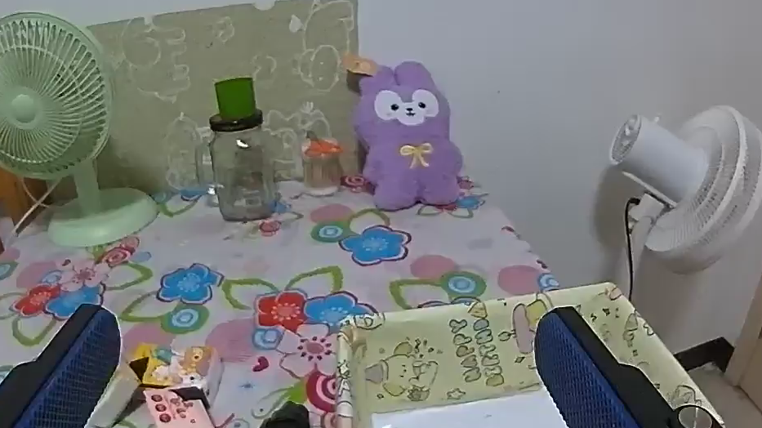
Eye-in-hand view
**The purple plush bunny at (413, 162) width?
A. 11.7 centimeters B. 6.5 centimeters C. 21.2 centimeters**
A.

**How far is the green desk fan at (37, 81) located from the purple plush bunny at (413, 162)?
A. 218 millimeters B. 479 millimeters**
B.

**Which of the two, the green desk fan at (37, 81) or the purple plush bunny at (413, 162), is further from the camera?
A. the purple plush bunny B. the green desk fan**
A.

